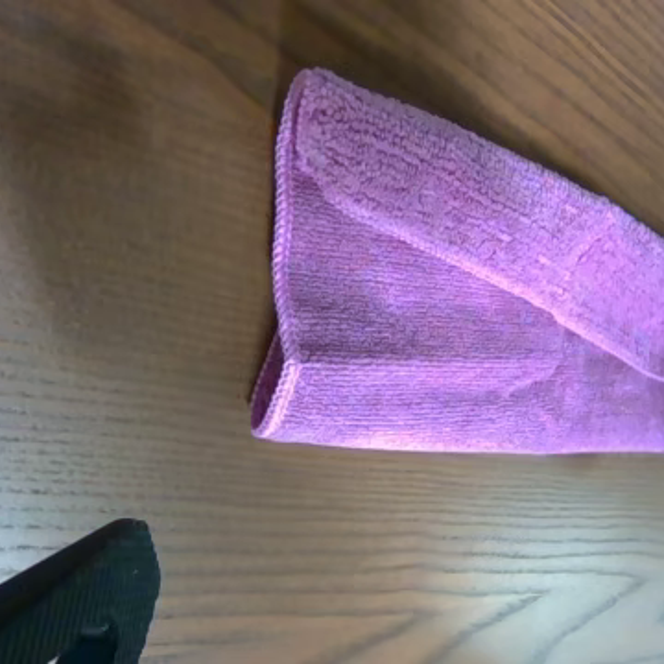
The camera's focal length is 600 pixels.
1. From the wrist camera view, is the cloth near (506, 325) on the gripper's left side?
No.
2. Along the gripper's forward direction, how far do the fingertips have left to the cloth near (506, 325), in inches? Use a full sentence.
The remaining forward travel before the fingers are even with the cloth near (506, 325) is 6.2 inches.
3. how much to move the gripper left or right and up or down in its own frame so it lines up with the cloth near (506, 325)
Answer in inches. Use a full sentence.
In gripper coordinates, pointing the fingers straight at the cloth near (506, 325) calls for a shift of 1.5 inches to the right and 1.4 inches down.
